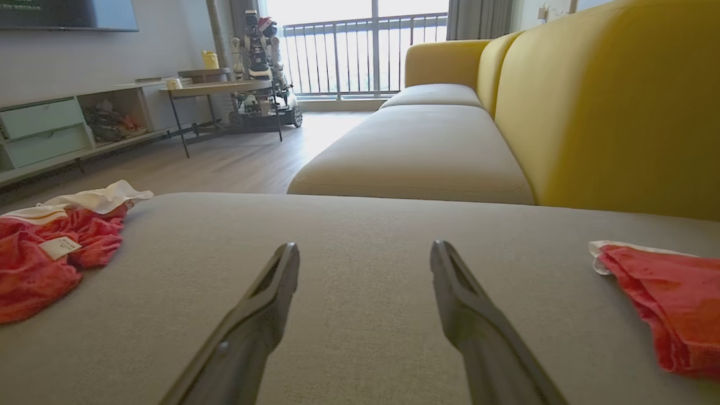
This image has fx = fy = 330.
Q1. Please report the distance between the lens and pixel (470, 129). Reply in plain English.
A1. 106.1cm or so.

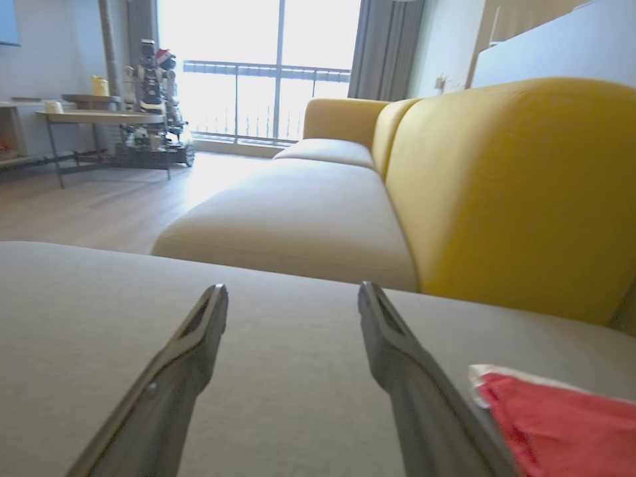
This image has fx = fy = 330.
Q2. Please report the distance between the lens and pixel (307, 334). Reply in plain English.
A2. 34.2cm or so.

